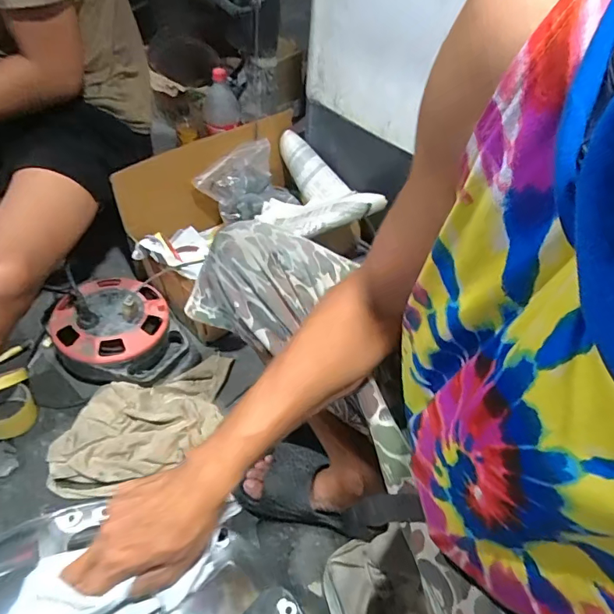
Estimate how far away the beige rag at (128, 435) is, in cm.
79.7
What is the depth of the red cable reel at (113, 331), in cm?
86.9
